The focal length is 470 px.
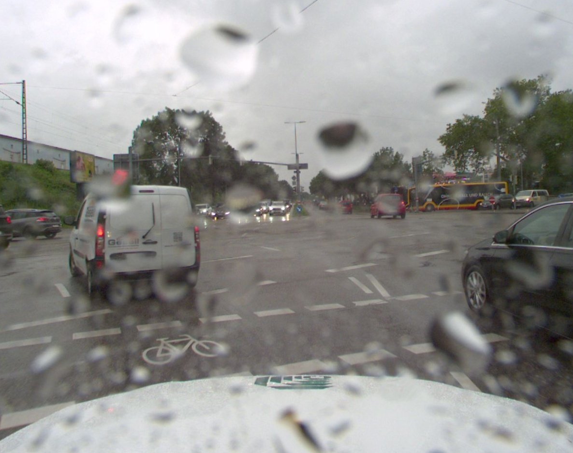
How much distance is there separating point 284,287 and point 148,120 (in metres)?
54.3

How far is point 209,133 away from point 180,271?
49503 millimetres

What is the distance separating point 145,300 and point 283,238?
9.90m

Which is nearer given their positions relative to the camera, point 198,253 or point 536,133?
point 198,253

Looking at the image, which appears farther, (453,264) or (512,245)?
(453,264)

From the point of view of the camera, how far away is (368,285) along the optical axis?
813 cm

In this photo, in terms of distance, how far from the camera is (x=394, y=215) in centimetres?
2673

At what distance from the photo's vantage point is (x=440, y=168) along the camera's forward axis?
65111 mm

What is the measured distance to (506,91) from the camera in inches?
2547

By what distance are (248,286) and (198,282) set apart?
1.00 metres

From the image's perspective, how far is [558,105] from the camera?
57496 millimetres

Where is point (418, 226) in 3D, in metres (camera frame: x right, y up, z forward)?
(5.55, 0.01, 19.77)

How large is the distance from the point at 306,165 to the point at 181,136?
52.7ft

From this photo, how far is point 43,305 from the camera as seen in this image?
22.4 ft

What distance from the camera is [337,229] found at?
1946 centimetres

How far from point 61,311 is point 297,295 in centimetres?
343

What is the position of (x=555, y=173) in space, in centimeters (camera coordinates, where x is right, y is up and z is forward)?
(4060, 795, 7047)

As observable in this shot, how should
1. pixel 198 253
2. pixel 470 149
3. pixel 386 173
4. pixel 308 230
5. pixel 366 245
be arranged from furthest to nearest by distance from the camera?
pixel 386 173, pixel 470 149, pixel 308 230, pixel 366 245, pixel 198 253

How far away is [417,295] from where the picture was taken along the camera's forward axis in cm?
724

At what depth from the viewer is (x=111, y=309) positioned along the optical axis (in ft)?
22.4

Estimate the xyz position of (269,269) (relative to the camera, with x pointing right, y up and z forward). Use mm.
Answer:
(-358, -884, 10045)

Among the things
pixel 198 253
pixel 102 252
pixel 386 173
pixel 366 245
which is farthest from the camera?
pixel 386 173

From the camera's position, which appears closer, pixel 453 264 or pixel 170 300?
pixel 170 300
